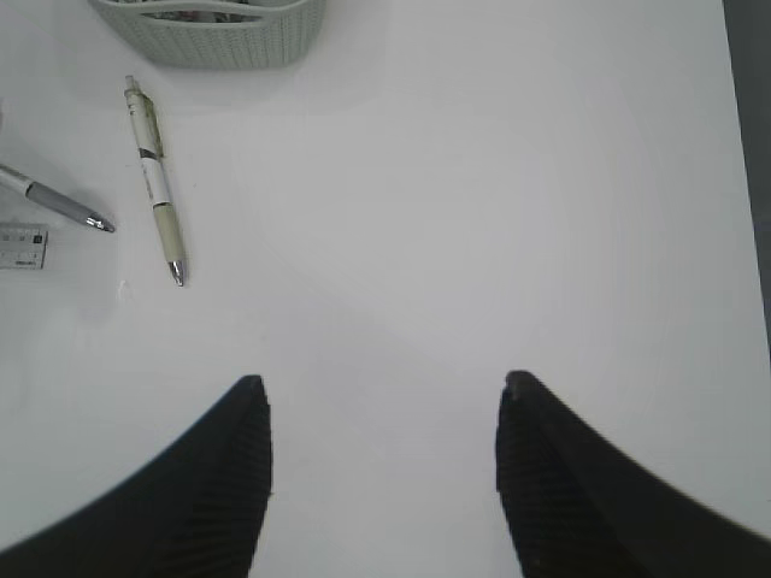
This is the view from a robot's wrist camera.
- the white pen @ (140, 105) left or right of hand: left
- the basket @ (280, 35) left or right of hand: left
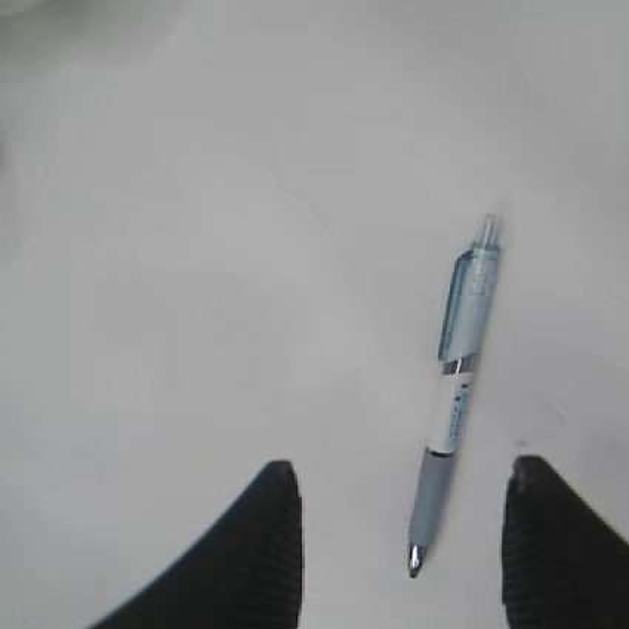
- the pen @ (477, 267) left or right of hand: right
